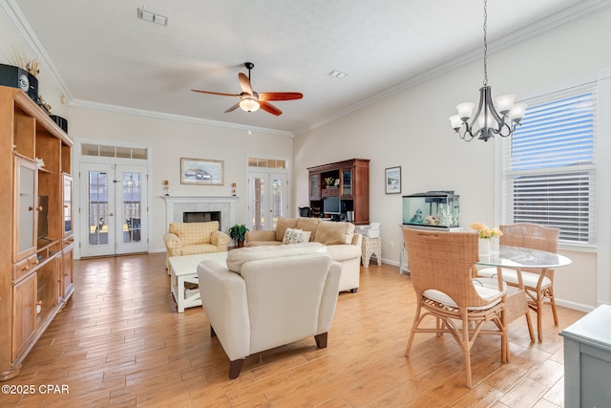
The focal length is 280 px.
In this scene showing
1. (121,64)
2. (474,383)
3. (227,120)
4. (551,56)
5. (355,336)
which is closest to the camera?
(474,383)

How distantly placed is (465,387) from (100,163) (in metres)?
7.21

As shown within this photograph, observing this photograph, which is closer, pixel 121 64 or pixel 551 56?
pixel 551 56

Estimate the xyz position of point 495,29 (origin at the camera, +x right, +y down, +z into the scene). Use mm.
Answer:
(2299, -2109, 3387)

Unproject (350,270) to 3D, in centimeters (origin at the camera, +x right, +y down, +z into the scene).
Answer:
(60, 88, 371)

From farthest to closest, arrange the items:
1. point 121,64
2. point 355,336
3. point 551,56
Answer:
1. point 121,64
2. point 551,56
3. point 355,336

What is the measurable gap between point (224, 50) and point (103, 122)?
4.01m

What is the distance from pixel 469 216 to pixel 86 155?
7.40m

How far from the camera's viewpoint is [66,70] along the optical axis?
14.6 feet

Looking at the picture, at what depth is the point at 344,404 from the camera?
5.48 feet

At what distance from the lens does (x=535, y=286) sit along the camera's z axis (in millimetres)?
2498

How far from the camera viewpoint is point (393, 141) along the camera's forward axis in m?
5.22

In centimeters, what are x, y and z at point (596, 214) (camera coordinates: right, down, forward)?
(303, 11, 292)

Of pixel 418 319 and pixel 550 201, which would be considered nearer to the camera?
pixel 418 319

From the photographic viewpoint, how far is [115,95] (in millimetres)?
5484

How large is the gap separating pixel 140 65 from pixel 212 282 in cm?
397

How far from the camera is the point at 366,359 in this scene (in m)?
2.15

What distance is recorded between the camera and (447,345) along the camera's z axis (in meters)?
2.35

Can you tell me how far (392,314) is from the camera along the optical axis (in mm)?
2998

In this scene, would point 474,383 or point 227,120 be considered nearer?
point 474,383

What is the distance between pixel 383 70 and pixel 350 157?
7.00 feet

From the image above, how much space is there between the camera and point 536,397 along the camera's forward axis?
1716 mm

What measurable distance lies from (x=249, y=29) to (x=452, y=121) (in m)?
2.56
